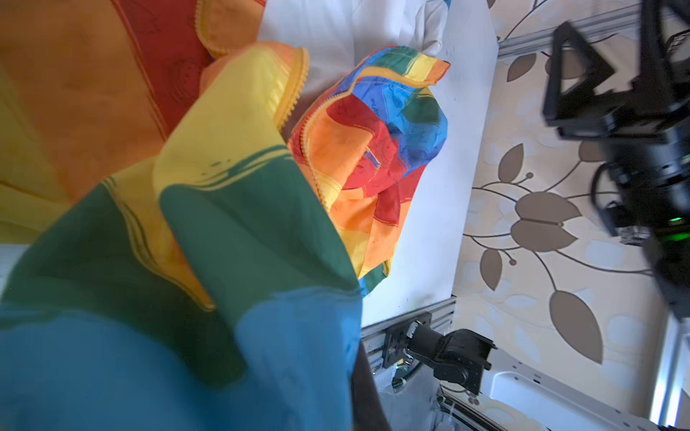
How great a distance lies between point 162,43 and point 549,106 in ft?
1.190

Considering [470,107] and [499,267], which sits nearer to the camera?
[470,107]

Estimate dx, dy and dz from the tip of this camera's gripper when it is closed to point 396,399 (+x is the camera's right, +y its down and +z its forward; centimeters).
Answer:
(11.3, 31.8, 42.2)

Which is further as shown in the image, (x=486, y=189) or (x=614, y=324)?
(x=486, y=189)

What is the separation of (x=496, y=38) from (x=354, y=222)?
75.3cm

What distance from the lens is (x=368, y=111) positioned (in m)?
0.236

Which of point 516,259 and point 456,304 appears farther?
point 456,304

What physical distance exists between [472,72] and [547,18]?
28.4 cm

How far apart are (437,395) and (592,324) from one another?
1.422 ft

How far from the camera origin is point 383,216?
30.7 centimetres

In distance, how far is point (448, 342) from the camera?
0.456 meters

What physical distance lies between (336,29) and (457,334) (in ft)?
1.662

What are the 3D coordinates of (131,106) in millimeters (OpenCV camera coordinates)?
(-134, -64, 151)

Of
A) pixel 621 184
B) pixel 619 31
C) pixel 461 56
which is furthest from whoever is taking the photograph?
pixel 619 31

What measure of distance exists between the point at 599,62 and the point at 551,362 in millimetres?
655

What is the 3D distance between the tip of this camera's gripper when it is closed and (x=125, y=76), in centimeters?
19.4

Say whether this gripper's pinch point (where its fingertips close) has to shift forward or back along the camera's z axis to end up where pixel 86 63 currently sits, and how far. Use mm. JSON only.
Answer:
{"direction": "forward", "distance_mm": 41}

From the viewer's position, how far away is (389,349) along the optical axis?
1.449 ft

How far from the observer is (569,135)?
0.868 feet

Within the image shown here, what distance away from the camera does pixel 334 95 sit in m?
0.200

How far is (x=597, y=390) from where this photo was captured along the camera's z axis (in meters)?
0.543

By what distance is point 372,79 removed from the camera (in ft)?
0.755

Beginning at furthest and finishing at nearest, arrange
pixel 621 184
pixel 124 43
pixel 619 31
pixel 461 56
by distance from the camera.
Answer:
pixel 619 31, pixel 461 56, pixel 621 184, pixel 124 43

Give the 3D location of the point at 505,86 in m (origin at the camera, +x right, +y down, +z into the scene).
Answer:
(0.498, -0.373, 0.744)

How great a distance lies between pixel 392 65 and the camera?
24.1cm

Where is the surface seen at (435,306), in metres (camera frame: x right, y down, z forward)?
(0.233, 0.220, 0.619)

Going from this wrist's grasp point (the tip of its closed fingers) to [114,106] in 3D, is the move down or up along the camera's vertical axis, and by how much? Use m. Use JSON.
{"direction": "up", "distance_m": 0.113}
